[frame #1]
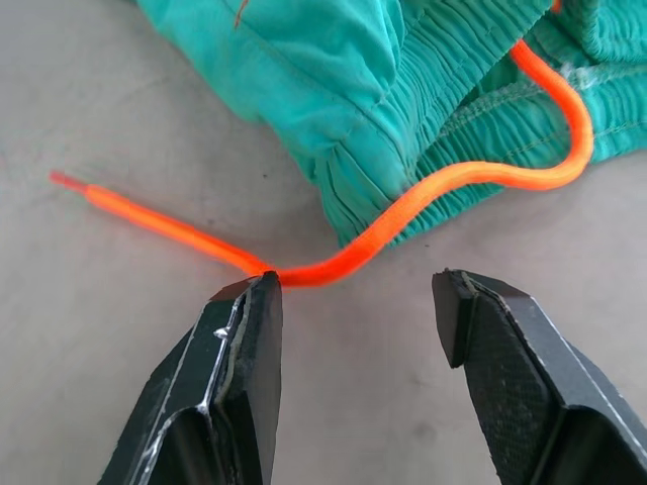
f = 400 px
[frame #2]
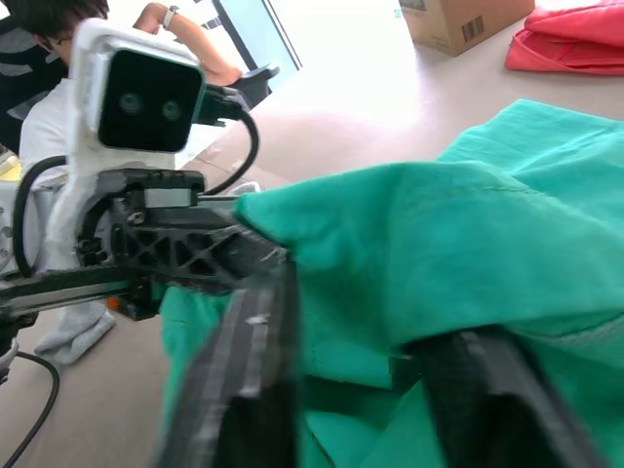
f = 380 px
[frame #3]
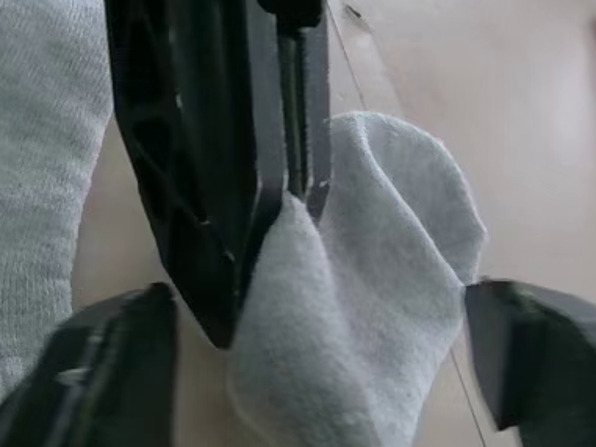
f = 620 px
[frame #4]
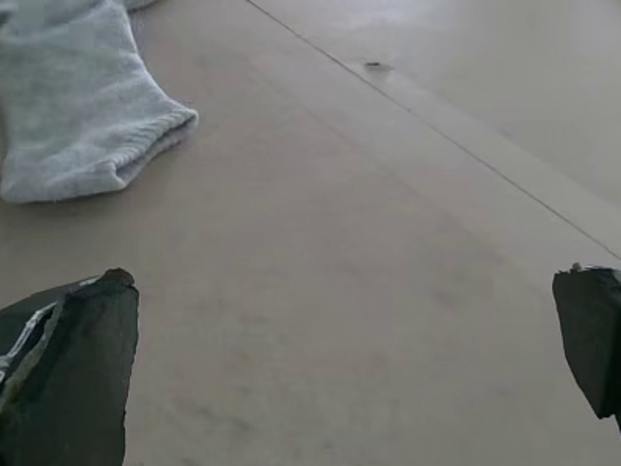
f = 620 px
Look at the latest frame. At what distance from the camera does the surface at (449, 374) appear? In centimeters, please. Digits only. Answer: 18.8
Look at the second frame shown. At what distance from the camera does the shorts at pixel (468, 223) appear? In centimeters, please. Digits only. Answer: 7.1
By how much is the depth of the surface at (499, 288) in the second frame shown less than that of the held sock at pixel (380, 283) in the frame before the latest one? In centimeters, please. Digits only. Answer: 11.4
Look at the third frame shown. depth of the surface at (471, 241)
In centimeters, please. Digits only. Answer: 19.9
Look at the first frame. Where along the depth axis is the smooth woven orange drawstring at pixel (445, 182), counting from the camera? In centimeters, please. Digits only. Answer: 9.5
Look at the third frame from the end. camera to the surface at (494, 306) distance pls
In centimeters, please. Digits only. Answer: 6.4
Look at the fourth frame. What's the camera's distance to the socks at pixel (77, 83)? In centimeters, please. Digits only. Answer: 31.8
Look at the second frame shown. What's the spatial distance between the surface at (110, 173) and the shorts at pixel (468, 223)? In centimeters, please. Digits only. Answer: 13.9
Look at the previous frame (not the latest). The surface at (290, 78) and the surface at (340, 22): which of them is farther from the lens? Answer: surface at (340, 22)
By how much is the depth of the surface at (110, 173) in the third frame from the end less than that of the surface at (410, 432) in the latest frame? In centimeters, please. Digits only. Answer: 2.4
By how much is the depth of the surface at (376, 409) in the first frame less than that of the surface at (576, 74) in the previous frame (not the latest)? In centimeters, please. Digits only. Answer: 22.4
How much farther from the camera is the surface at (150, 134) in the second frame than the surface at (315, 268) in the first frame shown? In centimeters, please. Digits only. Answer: 6.0
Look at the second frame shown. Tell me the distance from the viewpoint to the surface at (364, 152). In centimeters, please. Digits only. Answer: 37.1
